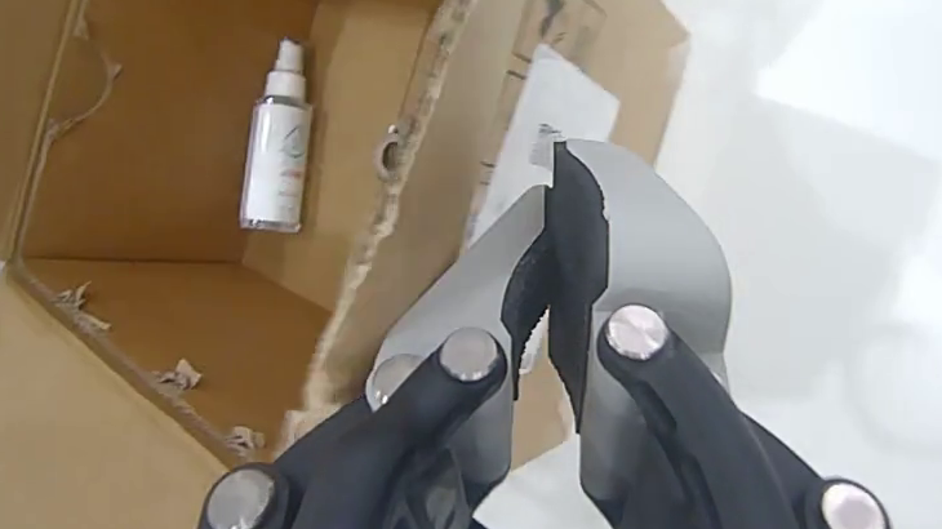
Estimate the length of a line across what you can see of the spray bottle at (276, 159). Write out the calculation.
Real span ≈ 13.7 cm
Endpoints: (268, 231), (290, 39)
Apparent span = sqrt((290 - 268)^2 + (231 - 39)^2) = 193 px
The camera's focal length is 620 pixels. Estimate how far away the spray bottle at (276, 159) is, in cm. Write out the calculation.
Depth = focal length * real span / apparent span = 620 * 13.7 / 193 = 44.0 cm
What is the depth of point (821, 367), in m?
0.283
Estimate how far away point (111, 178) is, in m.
0.380
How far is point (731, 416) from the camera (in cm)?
7.7
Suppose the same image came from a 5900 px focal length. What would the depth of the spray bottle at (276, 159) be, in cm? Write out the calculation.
Depth = focal length * real span / apparent span = 5900 * 13.7 / 193 = 418.8 cm
